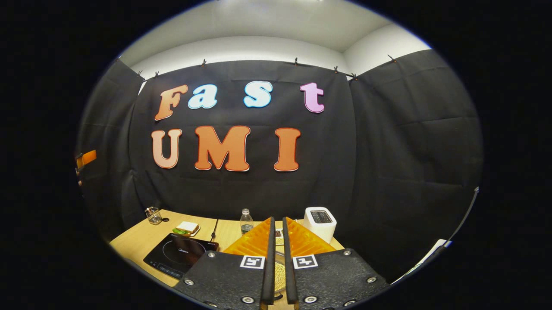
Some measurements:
Measured point to point, the white box-shaped appliance at (320, 221) and point (384, 171) are 21.5 inches apart.
As for point (386, 191) and the white box-shaped appliance at (320, 221), the farther away is point (386, 191).
The estimated depth of the plate at (196, 232) from the camera is 20.2 inches.
The photo places point (389, 137) at a depth of 25.2 inches.
